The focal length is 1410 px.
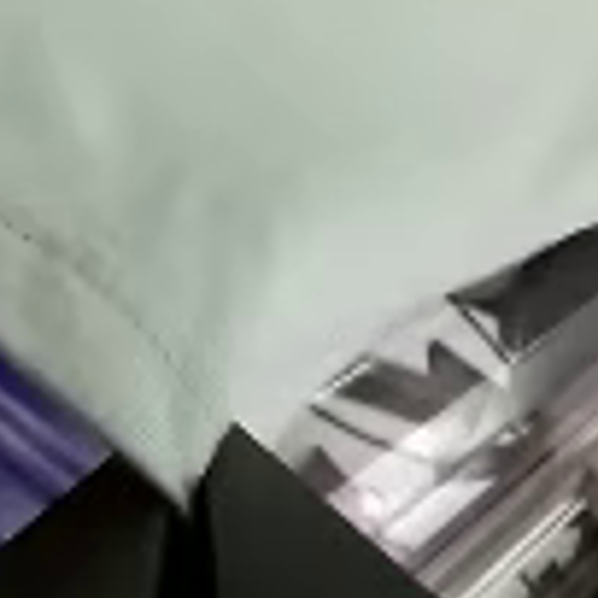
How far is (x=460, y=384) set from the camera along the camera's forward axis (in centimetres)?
49.9

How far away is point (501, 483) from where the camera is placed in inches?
23.30

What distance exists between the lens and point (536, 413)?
0.582 metres

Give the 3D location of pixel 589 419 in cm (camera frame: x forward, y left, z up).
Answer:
(64.1, -12.8, -5.3)

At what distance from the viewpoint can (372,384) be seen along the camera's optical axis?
0.465 meters

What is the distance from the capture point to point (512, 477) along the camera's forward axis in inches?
23.52

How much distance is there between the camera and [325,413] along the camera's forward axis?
1.472 feet

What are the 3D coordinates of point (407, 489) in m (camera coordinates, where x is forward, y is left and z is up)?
(0.497, -0.037, -0.066)

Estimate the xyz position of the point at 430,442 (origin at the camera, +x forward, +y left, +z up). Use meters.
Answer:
(0.494, -0.045, -0.050)

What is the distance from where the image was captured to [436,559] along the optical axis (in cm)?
56.7

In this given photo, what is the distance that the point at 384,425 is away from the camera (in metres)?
0.469

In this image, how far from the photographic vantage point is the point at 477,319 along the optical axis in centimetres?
50.9
